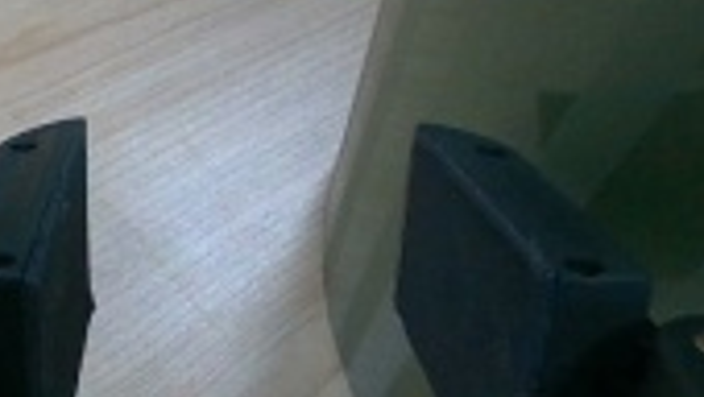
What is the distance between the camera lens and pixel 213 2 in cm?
22.4

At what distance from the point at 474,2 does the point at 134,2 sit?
5.23 inches

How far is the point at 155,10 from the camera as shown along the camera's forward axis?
21.7 centimetres

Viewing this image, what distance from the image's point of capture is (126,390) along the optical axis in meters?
0.163

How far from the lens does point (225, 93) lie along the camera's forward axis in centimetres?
20.8

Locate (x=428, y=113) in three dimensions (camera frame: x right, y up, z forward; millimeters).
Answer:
(10, 12, 126)

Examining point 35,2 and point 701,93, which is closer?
point 701,93

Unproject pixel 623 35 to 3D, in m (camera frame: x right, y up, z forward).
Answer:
(0.029, 0.018, 0.108)

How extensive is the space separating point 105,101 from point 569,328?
14.3 centimetres

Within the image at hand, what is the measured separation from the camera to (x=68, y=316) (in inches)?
3.43

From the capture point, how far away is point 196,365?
0.170 metres

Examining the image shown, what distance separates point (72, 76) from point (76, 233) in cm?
11.8

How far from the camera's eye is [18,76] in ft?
0.640

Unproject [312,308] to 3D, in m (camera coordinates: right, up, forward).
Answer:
(-0.009, -0.022, 0.184)

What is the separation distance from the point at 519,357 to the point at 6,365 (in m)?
0.044

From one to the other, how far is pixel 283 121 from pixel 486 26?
10.8 cm

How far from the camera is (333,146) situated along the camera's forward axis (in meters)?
0.208

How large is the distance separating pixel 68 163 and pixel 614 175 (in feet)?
0.187

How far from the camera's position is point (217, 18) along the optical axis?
22.1 cm
